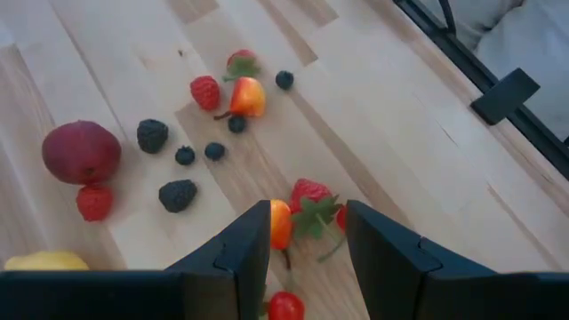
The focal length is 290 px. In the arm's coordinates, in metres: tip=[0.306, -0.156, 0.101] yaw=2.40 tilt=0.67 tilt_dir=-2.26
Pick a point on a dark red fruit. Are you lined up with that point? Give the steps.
Dark red fruit: pixel (81, 151)
Where the gripper would land if it went straight down: (307, 233)
Offset right in the picture ≈ -0.151 m
Offset up in the picture ≈ 0.052 m
Picture right, in the arm's axes = (cos(yaw), sin(yaw)) = (cos(2.40), sin(2.40)) = (-0.737, 0.675)
Picture up, in the arm's axes = (-sin(yaw), cos(yaw)) = (-0.675, -0.737)
Move = offset right × picture right + offset up × picture up = -0.151 × (-0.737, 0.675) + 0.052 × (-0.675, -0.737) = (0.076, -0.140) m
New position = tip + move = (0.306, -0.156) + (0.076, -0.140) = (0.382, -0.296) m
Length of the move = √(0.076² + (-0.140)²) = 0.159 m
Lined up (within 0.02 m)? 0.159 ≥ 0.02, so no
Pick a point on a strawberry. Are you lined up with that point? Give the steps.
Strawberry: pixel (310, 195)
Where the gripper would land if it went straight down: (307, 233)
Offset right in the picture ≈ 0.002 m
Offset up in the picture ≈ 0.024 m
Picture right, in the arm's axes = (cos(yaw), sin(yaw)) = (cos(2.40), sin(2.40)) = (-0.737, 0.675)
Picture up, in the arm's axes = (-sin(yaw), cos(yaw)) = (-0.675, -0.737)
Move = offset right × picture right + offset up × picture up = 0.002 × (-0.737, 0.675) + 0.024 × (-0.675, -0.737) = (-0.018, -0.016) m
New position = tip + move = (0.306, -0.156) + (-0.018, -0.016) = (0.288, -0.172) m
Length of the move = √((-0.018)² + (-0.016)²) = 0.024 m
Lined up (within 0.02 m)? 0.024 ≥ 0.02, so no
